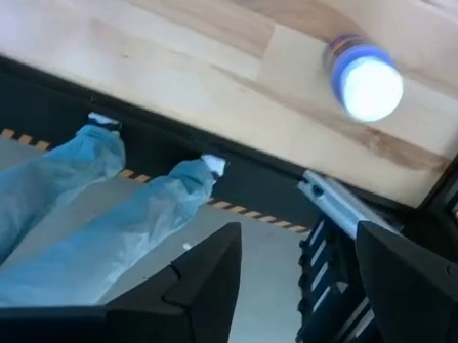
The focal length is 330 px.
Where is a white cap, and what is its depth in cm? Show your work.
Pixel: (373, 83)
Endpoints: (370, 56), (374, 120)
Span in pixels = √((374 - 370)² + (120 - 56)²) = 64 px
Real span ≈ 2.7 cm
Depth = focal length · real span / span in pixels = 330 · 2.7 / 64 = 13.9 cm
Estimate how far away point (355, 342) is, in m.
0.339
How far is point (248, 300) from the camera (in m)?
1.476
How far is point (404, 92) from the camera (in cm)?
24.3
